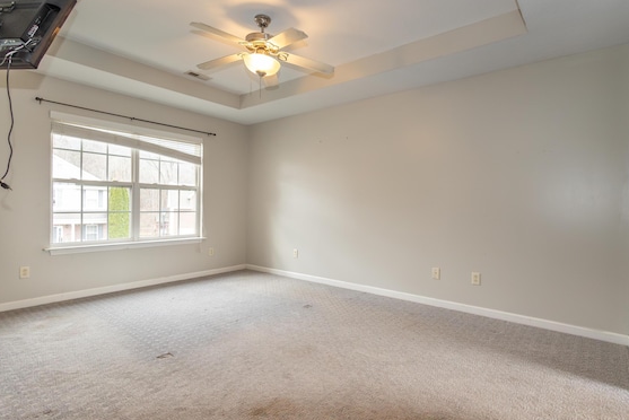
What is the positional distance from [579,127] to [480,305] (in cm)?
183

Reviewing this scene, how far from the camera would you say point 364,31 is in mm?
3214

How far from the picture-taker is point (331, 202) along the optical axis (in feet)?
16.0

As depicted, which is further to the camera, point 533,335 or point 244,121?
point 244,121

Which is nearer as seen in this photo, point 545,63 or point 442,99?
point 545,63

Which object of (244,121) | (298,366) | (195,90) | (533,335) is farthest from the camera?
(244,121)

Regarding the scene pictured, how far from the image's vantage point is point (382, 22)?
305 centimetres

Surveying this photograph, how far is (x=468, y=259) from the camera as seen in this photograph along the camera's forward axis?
3676 millimetres

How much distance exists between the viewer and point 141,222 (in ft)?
15.7

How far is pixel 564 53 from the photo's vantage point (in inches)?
121

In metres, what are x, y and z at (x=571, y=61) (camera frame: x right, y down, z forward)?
(2.20, -1.27, 3.10)

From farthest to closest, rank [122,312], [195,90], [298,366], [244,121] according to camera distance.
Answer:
[244,121] → [195,90] → [122,312] → [298,366]

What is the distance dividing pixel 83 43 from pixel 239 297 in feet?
9.62

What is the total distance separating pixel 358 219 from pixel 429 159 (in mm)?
1141

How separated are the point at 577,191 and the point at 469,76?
147 cm

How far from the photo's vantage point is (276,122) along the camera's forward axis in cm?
553

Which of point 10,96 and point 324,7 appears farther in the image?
point 10,96

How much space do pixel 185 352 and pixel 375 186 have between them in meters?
2.69

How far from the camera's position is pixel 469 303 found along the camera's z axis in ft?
12.0

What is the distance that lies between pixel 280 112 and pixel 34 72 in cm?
267

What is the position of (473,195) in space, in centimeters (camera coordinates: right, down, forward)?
(159, -14, 364)

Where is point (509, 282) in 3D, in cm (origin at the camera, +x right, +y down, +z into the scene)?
(184, 69, 342)

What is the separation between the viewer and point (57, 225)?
4093 mm
